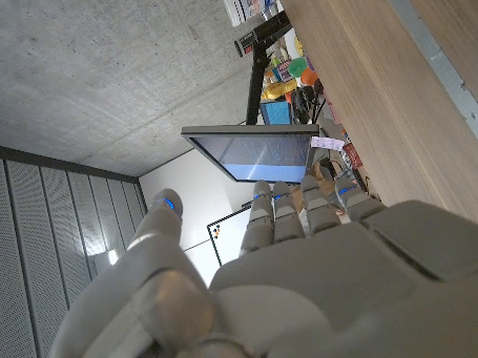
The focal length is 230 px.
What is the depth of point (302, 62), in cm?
92.1
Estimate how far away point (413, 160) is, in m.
0.290
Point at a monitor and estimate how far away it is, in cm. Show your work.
Location: (257, 152)
Opposite edges: (202, 153), (312, 153)
Apparent size = 312 - 202 = 110 px
Real size ≈ 35.8 cm
Distance from the camera = focal length × real size / apparent size = 230 × 35.8 / 110 = 74.9 cm
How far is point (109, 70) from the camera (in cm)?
120.9
